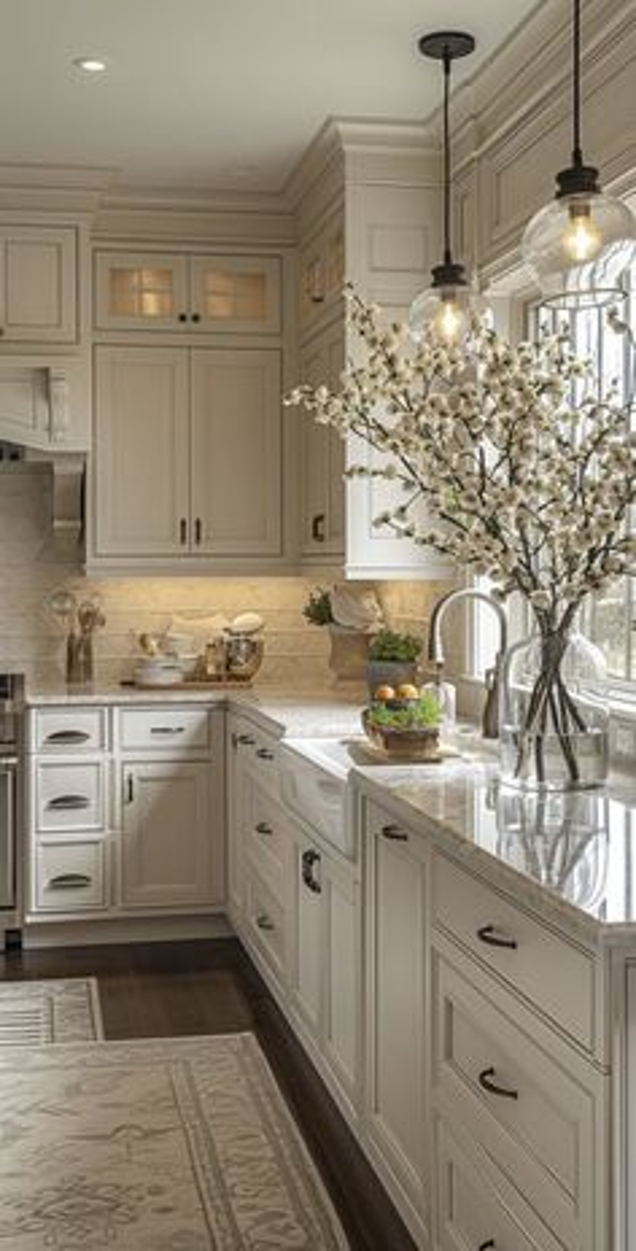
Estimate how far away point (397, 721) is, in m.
3.424
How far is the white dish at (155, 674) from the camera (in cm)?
544.7
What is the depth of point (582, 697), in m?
2.760
